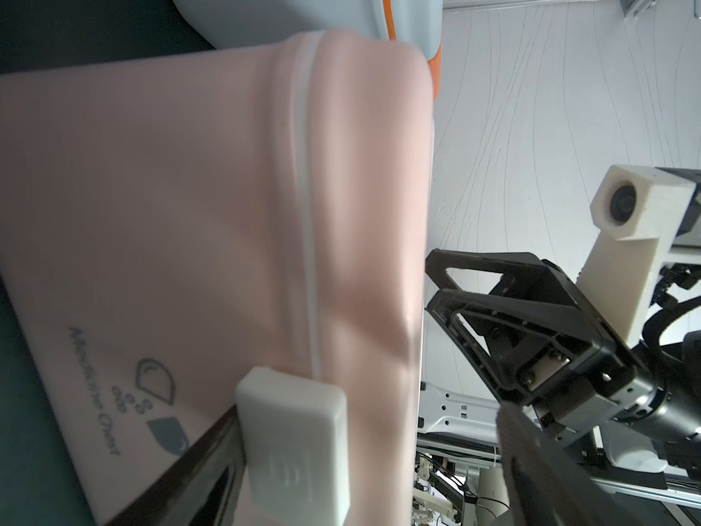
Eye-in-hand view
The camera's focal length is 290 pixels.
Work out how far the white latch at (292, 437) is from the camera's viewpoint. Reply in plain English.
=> Along the camera's viewing axis, the white latch at (292, 437) is 8.4 cm out.
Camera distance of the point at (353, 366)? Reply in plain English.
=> The distance between the lens and the point at (353, 366) is 8.9 cm.
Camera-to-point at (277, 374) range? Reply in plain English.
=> The distance between the camera and the point at (277, 374) comes out to 9.1 cm.
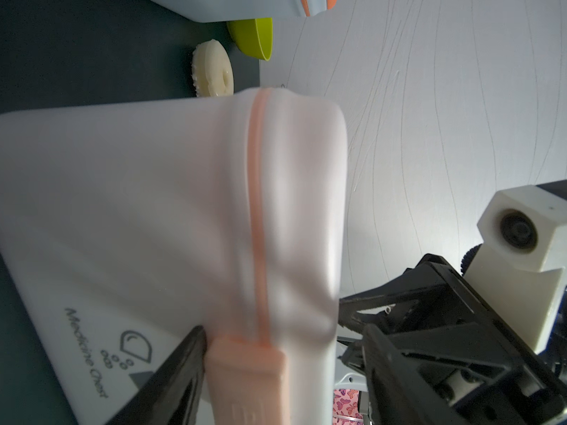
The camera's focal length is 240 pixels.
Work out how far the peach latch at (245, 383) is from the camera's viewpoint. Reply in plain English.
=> Along the camera's viewing axis, the peach latch at (245, 383) is 8.3 cm out.
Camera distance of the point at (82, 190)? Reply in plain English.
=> The distance between the lens and the point at (82, 190) is 8.2 cm.
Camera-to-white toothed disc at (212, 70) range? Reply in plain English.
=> The distance between the camera and the white toothed disc at (212, 70) comes out to 24.3 cm.
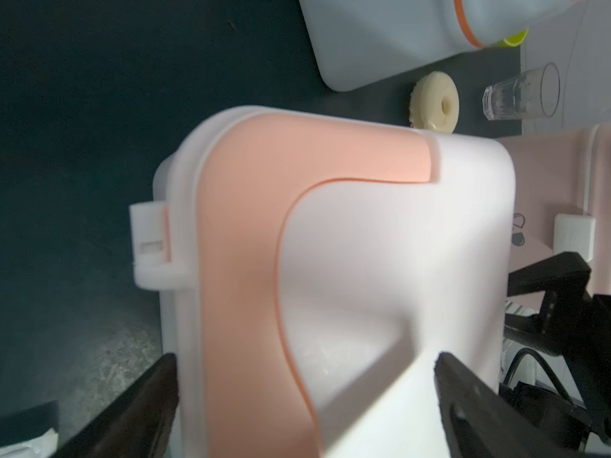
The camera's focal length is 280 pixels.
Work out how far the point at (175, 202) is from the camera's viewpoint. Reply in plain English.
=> Along the camera's viewing axis, the point at (175, 202) is 6.6 cm out.
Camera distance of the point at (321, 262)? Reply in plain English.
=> The distance between the lens and the point at (321, 262) is 8.1 cm.
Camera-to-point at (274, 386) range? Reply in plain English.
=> The distance between the camera and the point at (274, 386) comes out to 7.6 cm.
